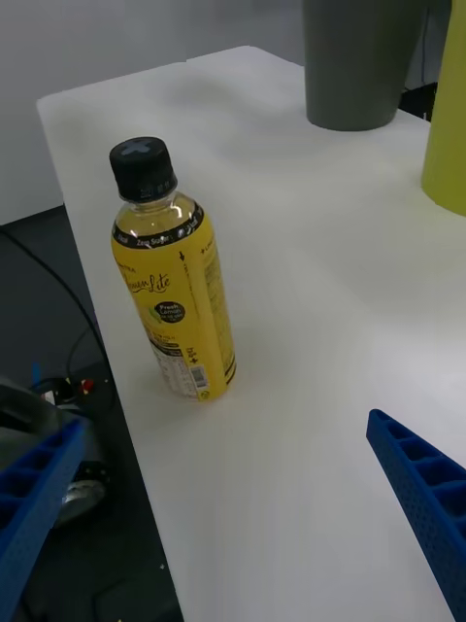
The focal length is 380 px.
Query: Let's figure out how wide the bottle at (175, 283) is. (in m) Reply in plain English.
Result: The bottle at (175, 283) is roughly 0.060 meters across.
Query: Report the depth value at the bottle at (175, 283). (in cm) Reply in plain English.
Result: The distance from the camera to the bottle at (175, 283) is 22.2 centimeters.
